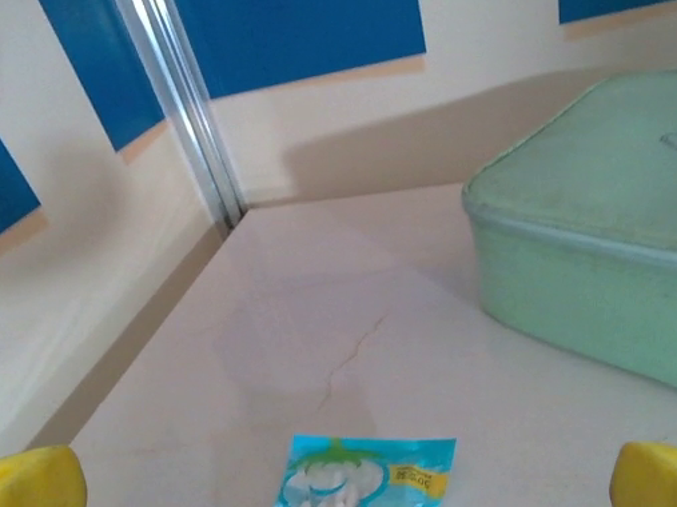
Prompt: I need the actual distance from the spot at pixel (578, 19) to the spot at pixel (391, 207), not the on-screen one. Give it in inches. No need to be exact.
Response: 10 in.

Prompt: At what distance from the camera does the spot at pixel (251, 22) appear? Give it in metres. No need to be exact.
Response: 0.56 m.

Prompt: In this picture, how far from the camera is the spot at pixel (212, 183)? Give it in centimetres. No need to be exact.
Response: 65 cm.

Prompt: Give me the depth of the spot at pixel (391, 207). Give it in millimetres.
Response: 551 mm.

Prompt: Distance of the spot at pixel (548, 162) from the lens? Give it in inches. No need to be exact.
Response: 13 in.

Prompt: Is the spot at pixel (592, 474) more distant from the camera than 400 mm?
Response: No.

